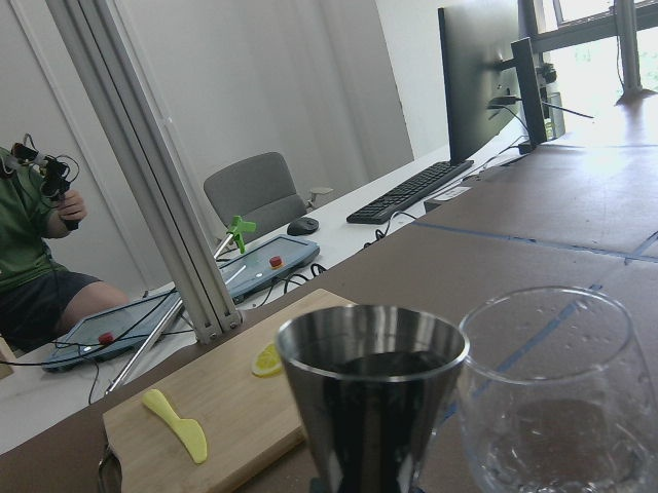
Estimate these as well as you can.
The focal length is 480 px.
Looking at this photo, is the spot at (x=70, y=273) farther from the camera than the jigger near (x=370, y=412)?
Yes.

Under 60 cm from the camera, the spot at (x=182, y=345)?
No.

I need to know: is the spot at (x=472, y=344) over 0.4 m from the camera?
No.

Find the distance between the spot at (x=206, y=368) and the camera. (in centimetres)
I'd estimate 61 cm.

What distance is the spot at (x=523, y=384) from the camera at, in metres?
0.18 m from the camera.

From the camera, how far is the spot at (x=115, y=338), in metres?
1.04 m, roughly.

